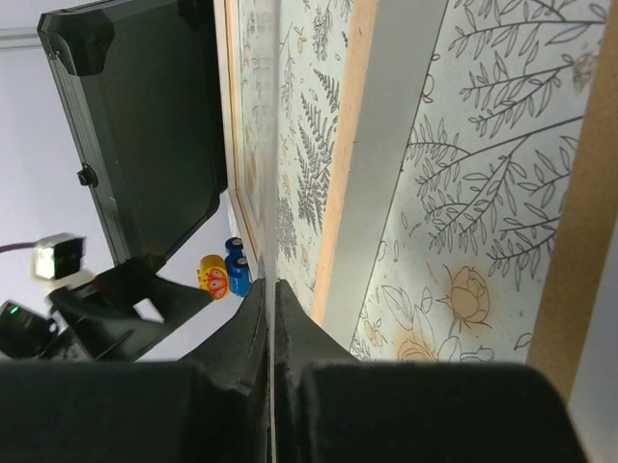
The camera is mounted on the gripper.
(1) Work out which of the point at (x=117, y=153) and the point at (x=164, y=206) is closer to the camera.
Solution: point at (x=117, y=153)
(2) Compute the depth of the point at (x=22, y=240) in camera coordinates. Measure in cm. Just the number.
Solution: 79.8
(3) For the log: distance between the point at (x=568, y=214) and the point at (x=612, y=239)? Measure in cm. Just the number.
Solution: 1.0
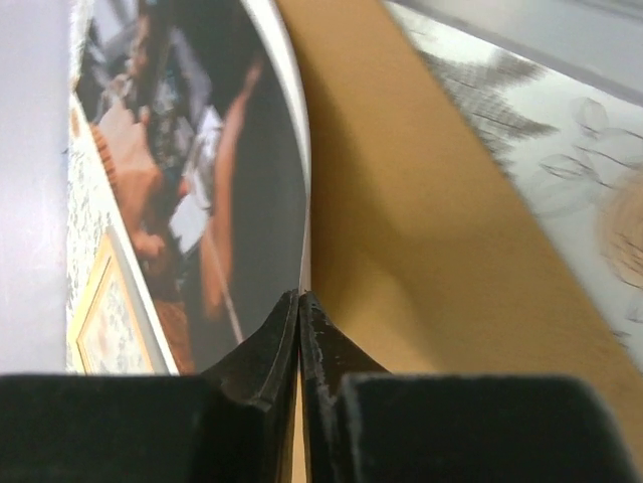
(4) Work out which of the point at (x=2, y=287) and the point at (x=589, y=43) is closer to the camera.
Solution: point at (x=589, y=43)
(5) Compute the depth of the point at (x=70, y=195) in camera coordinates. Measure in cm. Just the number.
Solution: 59.3
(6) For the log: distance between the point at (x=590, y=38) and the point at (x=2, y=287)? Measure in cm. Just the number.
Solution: 76.9
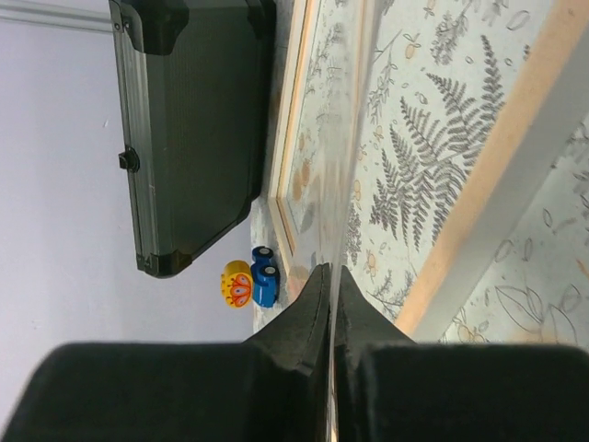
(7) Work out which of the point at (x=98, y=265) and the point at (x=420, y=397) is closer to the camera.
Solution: point at (x=420, y=397)
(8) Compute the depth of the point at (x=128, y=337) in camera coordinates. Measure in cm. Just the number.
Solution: 84.0
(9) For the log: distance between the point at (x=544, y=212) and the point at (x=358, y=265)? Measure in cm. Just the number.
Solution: 17.4
